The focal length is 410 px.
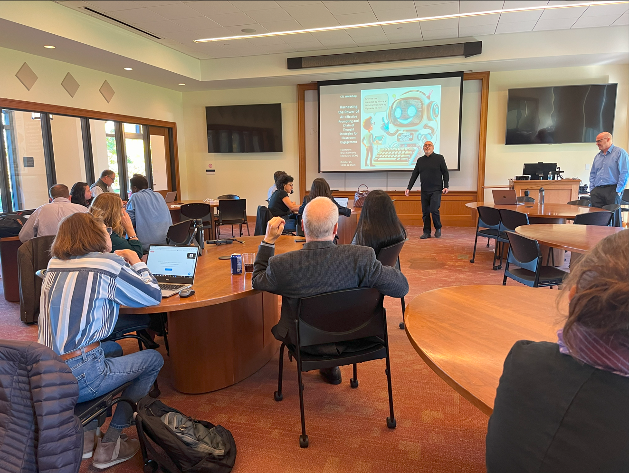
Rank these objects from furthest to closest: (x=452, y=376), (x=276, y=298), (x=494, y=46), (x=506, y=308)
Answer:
1. (x=494, y=46)
2. (x=276, y=298)
3. (x=506, y=308)
4. (x=452, y=376)

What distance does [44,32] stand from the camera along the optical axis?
5402mm

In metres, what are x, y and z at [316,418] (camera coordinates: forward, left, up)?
(2.39, -0.01, -1.06)

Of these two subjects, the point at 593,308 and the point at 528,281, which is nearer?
the point at 593,308

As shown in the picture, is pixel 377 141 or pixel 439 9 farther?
pixel 377 141

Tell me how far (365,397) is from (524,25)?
709 cm

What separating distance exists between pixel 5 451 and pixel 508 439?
1.51 m

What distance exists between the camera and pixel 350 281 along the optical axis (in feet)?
6.77

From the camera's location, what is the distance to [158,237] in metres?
4.24

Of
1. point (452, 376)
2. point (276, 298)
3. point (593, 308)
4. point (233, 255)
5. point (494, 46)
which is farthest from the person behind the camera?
point (494, 46)

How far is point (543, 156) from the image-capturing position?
8.37 meters

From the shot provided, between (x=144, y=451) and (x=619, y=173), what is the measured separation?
262 inches

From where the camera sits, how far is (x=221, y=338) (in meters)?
2.63

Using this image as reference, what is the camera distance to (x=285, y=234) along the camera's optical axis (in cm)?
564

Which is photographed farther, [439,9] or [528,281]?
[439,9]

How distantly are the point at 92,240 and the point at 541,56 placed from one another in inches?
319

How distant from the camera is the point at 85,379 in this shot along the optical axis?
1779mm

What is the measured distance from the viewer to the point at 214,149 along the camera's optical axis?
10.1 m

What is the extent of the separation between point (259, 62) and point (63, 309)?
26.2 feet

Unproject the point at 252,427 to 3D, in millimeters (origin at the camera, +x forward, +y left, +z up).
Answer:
(2314, 354, -1080)

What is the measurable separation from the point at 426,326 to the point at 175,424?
128 cm

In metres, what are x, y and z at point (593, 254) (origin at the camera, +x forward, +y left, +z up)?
(0.89, -0.60, -0.04)

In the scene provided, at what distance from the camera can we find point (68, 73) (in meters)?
7.04
